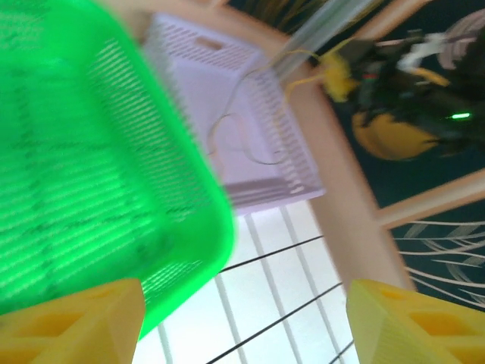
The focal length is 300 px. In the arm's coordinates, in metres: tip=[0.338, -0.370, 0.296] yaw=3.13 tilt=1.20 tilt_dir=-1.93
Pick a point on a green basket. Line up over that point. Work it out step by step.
Green basket: at (91, 152)
Where the gripper would land: (42, 354)
Offset right in the picture ≈ -0.023 m, after correcting for the viewing angle (in raw pixels, the point is right of the landing spot)
Offset up in the picture ≈ 0.221 m
Picture right, in the arm's axes = (cos(yaw), sin(yaw)) = (cos(3.13), sin(3.13)) = (-1.000, 0.012)
Picture up, in the arm's axes = (-sin(yaw), cos(yaw)) = (-0.012, -1.000)
Move = offset right × picture right + offset up × picture up = -0.023 × (-1.000, 0.012) + 0.221 × (-0.012, -1.000) = (0.020, -0.221) m
New position = tip + move = (0.338, -0.370) + (0.020, -0.221) = (0.358, -0.591) m
Distance to move = √(0.020² + (-0.221)²) = 0.222 m
Lined up before the move (within 0.02 m)? 0.222 ≥ 0.02, so no
